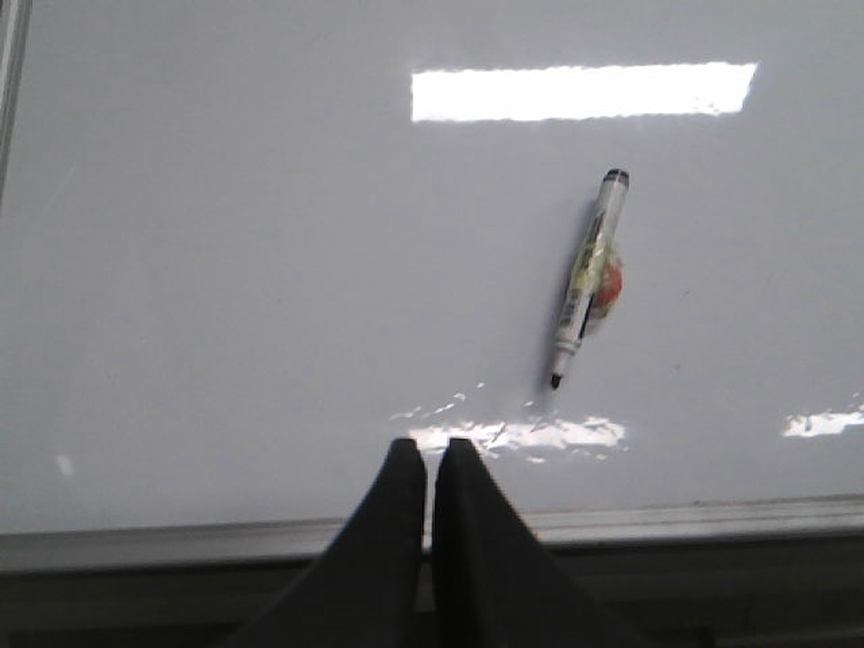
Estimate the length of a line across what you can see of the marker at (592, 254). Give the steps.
Physical size ≈ 13.3 cm
Edge pixels: (552, 388), (619, 169)
Size in the image = √((619 − 552)² + (388 − 169)²) = 229 px
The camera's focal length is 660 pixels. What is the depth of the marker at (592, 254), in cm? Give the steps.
Distance = focal length × physical size / size in the image = 660 × 13.3 / 229 = 38.3 cm
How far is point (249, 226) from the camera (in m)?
0.385
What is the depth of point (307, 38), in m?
0.424
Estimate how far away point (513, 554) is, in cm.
7.9
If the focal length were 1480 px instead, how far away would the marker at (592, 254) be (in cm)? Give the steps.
Distance = focal length × physical size / size in the image = 1480 × 13.3 / 229 = 86.0 cm
